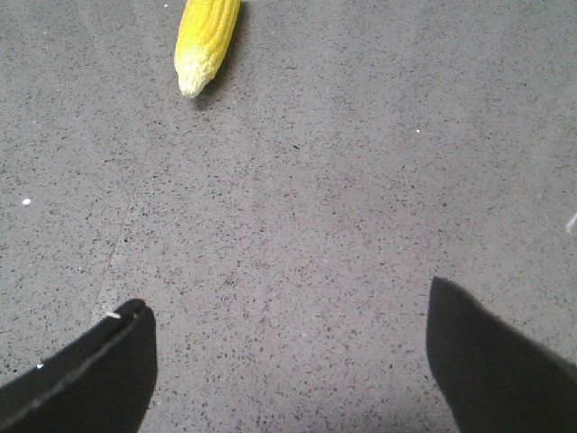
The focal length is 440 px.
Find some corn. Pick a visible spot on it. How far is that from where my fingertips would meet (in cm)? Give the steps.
Where the fingertips would meet: at (297, 327), depth ~ 11.7 cm
Corn: at (207, 23), depth ~ 41.3 cm
Forward = object depth - fingertip depth = 41.3 - 11.7 = 29.6 cm
Right of the fingertips ~ -7.5 cm
Down from the fingertips ~ -20.1 cm
Straight-line distance = sqrt(forward**2 + right**2 + down**2) = sqrt(29.6**2 + (-7.5)**2 + (-20.1)**2) = 36.6 cm
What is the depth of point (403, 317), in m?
0.280
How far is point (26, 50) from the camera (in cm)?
46.2
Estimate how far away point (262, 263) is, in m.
0.304
